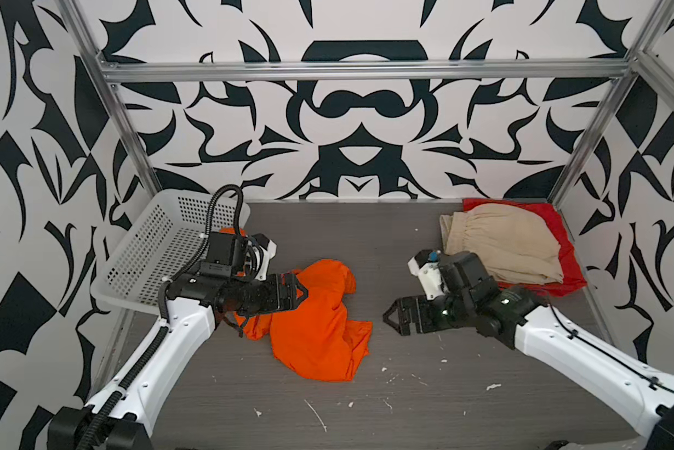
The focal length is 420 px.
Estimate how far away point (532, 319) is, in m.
0.559
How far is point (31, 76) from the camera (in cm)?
76.3
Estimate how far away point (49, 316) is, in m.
0.817
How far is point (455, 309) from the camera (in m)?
0.680
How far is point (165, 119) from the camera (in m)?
1.066
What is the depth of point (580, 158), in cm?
114.2
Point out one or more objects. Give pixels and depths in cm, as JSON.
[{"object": "aluminium frame horizontal bar", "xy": [509, 63], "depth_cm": 97.4}]
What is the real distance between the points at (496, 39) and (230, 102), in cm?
64.3
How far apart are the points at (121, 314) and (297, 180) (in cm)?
59.3
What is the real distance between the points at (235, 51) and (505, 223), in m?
0.783
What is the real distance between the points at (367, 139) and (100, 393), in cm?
88.0
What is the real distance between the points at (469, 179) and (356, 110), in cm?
41.6
